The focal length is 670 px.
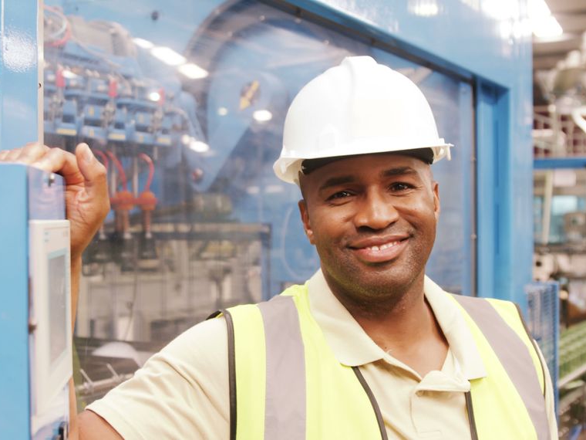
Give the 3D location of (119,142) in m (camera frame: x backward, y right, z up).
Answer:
(-2.04, -0.53, 0.24)

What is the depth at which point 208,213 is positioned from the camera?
7.56 ft

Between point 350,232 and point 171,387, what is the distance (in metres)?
0.43

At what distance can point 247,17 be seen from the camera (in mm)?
2115

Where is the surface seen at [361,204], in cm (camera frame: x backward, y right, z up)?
(-127, 13, 3)

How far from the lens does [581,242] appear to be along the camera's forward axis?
23.8 feet

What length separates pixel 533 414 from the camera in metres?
1.32

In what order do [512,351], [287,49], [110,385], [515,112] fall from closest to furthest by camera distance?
[512,351] → [110,385] → [287,49] → [515,112]

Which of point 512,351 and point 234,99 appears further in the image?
point 234,99

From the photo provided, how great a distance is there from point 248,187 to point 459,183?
1091 millimetres

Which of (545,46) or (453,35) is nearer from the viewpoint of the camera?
(453,35)

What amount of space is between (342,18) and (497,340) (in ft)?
3.72

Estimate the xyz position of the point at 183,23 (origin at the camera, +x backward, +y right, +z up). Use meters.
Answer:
(-2.05, -0.34, 0.60)

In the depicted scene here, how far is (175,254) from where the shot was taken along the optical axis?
7.48 ft

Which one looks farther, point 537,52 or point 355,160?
point 537,52

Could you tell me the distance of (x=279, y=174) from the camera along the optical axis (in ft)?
5.05

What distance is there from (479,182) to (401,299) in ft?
6.14

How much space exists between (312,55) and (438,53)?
51 centimetres

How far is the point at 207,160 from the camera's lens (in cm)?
231

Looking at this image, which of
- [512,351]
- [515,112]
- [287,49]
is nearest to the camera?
[512,351]

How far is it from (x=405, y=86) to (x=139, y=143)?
40.7 inches

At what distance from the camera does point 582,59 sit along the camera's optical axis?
6.23 m

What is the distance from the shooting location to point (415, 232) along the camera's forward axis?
1.27 m
